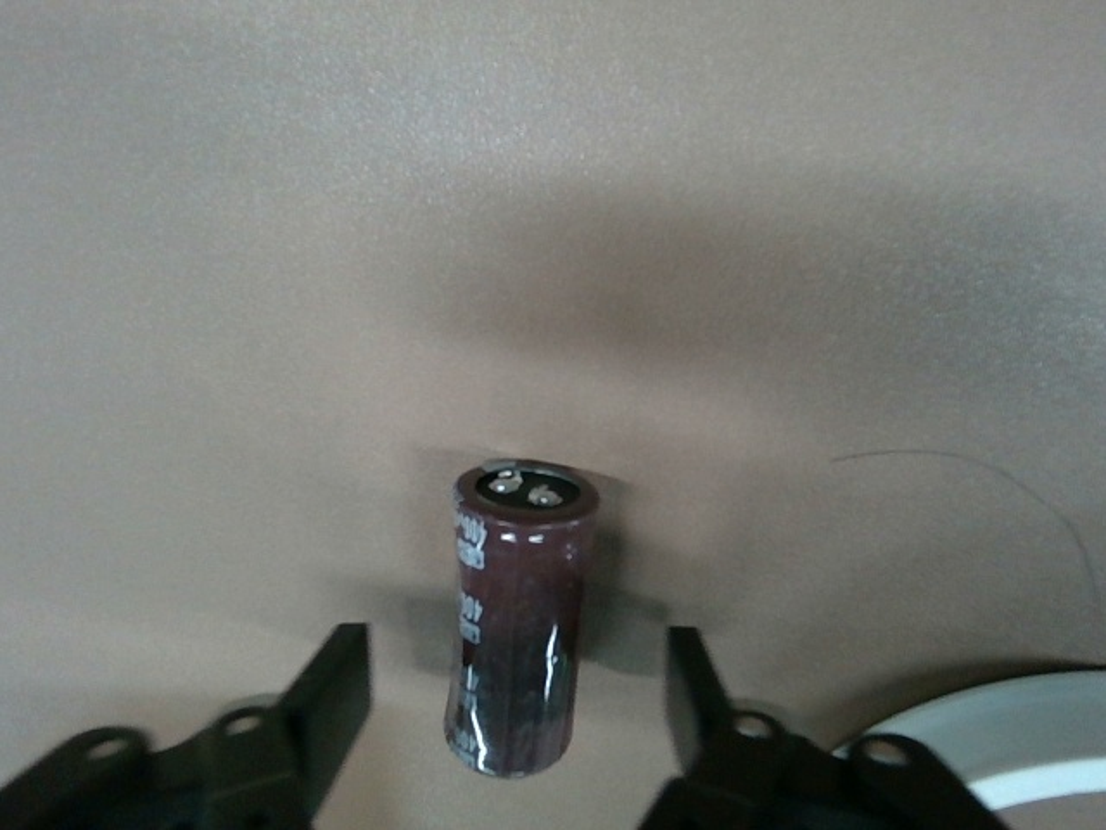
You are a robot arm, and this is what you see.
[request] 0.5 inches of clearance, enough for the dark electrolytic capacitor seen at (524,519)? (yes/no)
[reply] no
